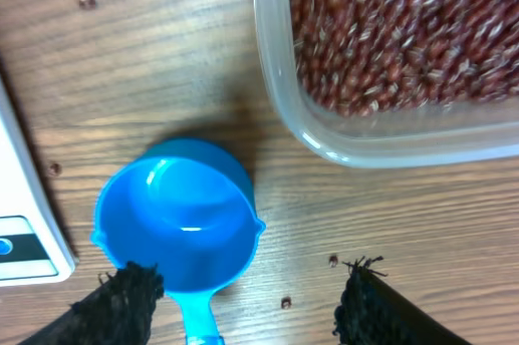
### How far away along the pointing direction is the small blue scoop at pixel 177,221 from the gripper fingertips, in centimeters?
11.0 cm

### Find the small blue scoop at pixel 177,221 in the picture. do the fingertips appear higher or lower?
lower

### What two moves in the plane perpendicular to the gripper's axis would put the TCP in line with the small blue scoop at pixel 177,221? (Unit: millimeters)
52 mm left; 55 mm down

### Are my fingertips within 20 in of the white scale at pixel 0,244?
yes

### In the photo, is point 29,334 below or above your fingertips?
below

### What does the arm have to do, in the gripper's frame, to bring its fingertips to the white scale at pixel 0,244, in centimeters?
16.7 cm left; 6.6 cm down; 9.8 cm forward

